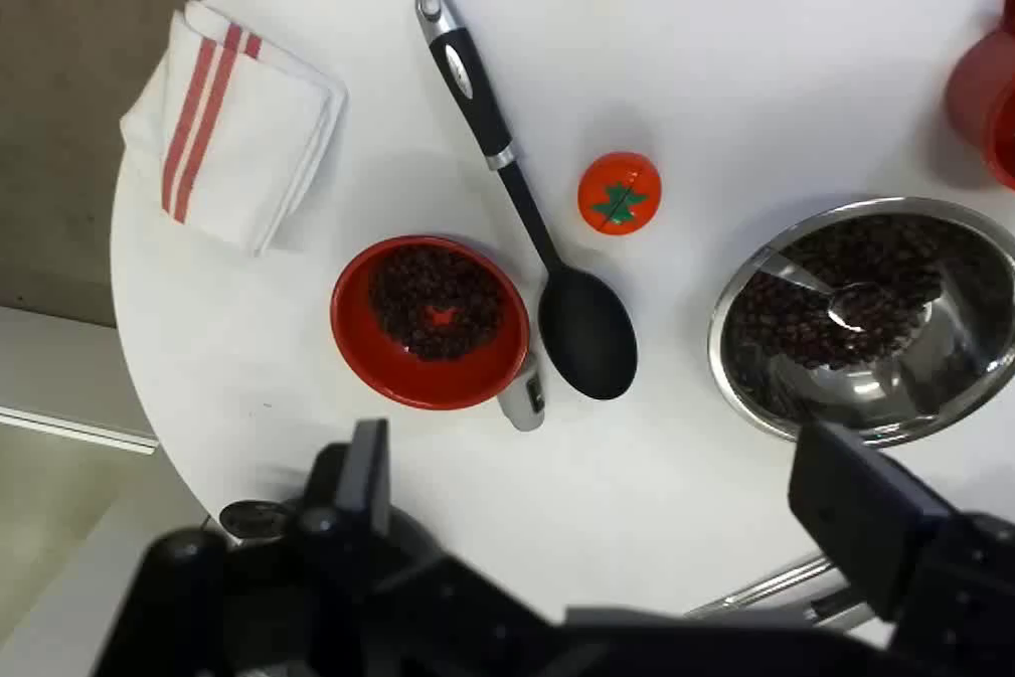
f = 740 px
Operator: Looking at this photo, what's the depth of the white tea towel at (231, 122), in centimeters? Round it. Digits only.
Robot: 54
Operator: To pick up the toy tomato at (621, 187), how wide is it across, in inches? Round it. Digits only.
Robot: 2
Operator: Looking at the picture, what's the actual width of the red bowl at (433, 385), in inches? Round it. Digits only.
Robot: 6
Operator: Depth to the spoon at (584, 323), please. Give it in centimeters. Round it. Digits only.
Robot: 58
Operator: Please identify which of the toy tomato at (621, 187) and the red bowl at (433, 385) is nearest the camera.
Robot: toy tomato
